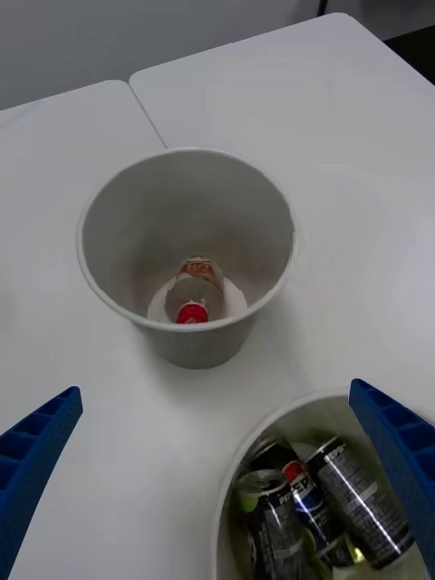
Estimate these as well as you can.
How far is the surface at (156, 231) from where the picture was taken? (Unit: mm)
About 459 millimeters
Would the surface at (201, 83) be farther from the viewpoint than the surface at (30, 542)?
Yes
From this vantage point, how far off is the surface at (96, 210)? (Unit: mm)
About 353 millimeters
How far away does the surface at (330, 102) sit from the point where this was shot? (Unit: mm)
About 745 millimeters
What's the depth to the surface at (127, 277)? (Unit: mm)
About 445 millimeters
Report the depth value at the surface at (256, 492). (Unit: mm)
About 321 millimeters
